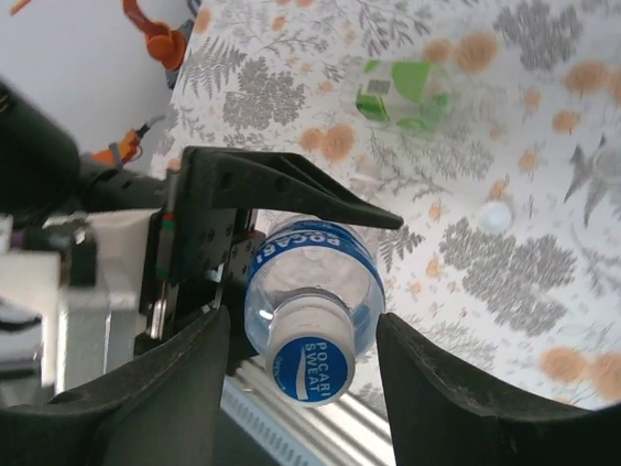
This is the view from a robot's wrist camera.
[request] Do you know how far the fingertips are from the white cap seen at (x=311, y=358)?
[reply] 1.7 cm
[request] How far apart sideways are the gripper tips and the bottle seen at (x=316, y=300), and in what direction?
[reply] 0.5 cm right
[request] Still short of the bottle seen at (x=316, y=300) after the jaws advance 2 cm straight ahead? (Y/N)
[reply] N
